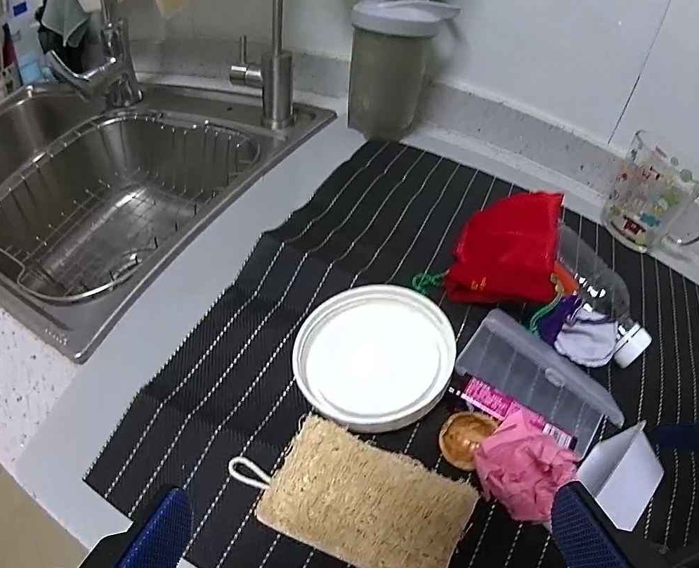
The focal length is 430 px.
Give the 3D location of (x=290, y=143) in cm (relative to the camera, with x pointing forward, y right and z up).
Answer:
(44.4, -6.3, 15.2)

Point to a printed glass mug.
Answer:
[652,192]

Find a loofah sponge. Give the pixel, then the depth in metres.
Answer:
(368, 512), 0.186 metres

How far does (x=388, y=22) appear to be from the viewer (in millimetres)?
357

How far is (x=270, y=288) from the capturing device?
307 mm

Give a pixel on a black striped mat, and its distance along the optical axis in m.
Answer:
(340, 230), 0.351 m

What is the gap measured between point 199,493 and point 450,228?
11.29 inches

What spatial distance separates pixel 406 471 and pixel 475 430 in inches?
2.26

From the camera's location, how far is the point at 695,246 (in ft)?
1.336

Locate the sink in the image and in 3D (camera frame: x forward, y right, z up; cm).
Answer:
[87, 209], at (54.5, -38.0, 12.6)

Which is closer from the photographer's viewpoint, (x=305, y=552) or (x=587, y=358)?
(x=305, y=552)

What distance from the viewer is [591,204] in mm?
434

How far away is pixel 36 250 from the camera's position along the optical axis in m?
0.476

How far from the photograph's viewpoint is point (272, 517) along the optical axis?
7.39 inches

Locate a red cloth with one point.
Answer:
(508, 244)

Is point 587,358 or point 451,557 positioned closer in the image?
point 451,557

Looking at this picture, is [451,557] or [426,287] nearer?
[451,557]

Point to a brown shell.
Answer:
(466,438)

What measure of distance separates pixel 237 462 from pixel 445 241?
0.786 feet

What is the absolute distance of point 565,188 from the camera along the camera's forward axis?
44.7 centimetres

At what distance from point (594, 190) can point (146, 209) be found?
59.6 centimetres

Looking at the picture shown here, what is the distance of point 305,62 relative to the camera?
0.523 metres

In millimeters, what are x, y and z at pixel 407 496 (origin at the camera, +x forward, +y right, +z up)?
(190, 28, -102)
